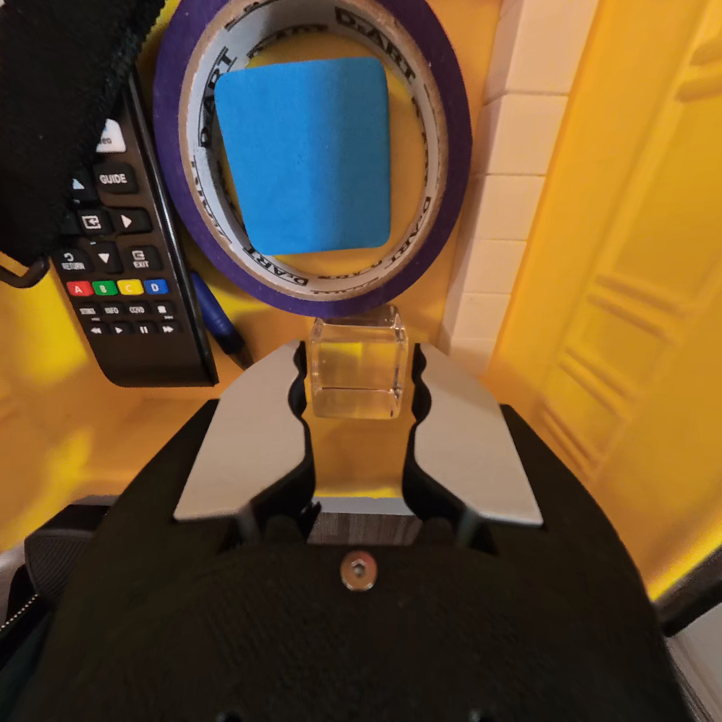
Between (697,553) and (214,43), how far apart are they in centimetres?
17.2

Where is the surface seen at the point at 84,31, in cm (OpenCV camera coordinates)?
(-6.5, -7.7, 7.1)

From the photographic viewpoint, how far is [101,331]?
110 millimetres

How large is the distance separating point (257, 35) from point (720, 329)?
141 mm

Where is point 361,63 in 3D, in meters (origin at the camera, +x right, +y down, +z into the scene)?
(0.000, -0.083, 0.084)

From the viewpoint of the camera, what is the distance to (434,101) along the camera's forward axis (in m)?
0.09

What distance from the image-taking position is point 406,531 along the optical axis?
147.0 centimetres

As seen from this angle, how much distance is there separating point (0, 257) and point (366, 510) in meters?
0.23

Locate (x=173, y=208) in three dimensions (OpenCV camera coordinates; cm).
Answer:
(-6.2, -5.0, 10.0)

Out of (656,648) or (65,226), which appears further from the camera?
(65,226)

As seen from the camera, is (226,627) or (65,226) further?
(65,226)

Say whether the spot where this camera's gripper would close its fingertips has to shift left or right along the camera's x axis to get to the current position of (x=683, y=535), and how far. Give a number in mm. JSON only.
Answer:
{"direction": "right", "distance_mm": 73}

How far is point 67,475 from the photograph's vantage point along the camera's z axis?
0.13 metres

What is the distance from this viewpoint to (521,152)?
0.318 feet

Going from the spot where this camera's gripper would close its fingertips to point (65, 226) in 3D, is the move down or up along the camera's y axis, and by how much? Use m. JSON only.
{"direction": "up", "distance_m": 0.035}

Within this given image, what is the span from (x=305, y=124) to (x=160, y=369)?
0.10 meters

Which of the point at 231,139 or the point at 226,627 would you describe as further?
the point at 231,139

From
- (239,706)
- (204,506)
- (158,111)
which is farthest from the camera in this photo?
(158,111)

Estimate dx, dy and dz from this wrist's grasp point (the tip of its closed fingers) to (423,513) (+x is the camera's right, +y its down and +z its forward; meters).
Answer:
(0.016, 0.045, -0.070)

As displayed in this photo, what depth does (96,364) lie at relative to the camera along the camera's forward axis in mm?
140

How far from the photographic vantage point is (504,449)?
78mm

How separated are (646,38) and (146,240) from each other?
0.14 metres

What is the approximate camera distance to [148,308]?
10.7 cm

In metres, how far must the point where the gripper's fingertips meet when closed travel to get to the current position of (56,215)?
0.11

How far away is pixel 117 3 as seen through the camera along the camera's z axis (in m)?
0.07

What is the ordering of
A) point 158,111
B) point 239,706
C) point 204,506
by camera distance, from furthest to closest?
point 158,111 > point 204,506 > point 239,706

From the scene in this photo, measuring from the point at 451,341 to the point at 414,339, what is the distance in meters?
0.02
